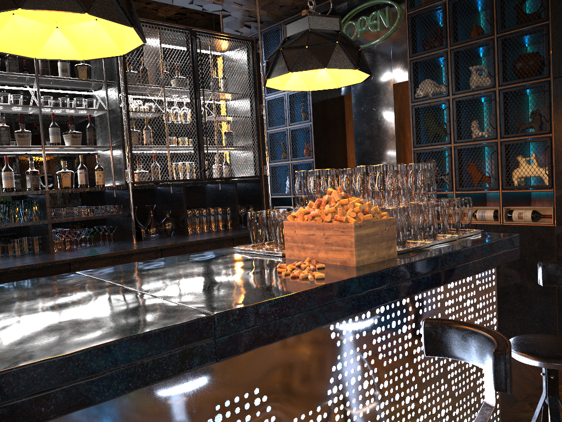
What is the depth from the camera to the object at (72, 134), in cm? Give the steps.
Edge pixels: (72, 115), (72, 145)
Physical size across the line of sight ≈ 26.5 cm
Size in pixels = 145 − 115 = 30 px
Focal length ≈ 490 px
Distance from the camera = focal length × physical size ÷ size in pixels = 490 × 26.5 ÷ 30 = 432.8 cm
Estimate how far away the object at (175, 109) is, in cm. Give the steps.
Edge pixels: (174, 98), (175, 123)
Physical size across the line of sight ≈ 25.0 cm
Size in pixels = √((175 − 174)² + (123 − 98)²) = 25 px
Distance from the camera = focal length × physical size ÷ size in pixels = 490 × 25.0 ÷ 25 = 490.0 cm
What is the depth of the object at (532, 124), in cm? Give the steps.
Edge pixels: (516, 124), (542, 124)
Physical size across the line of sight ≈ 21.6 cm
Size in pixels = 542 − 516 = 26 px
Distance from the camera = focal length × physical size ÷ size in pixels = 490 × 21.6 ÷ 26 = 407.1 cm
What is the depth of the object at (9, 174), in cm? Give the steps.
Edge pixels: (6, 156), (9, 192)
Physical size across the line of sight ≈ 29.3 cm
Size in pixels = √((9 − 6)² + (192 − 156)²) = 36 px
Distance from the camera = focal length × physical size ÷ size in pixels = 490 × 29.3 ÷ 36 = 398.8 cm
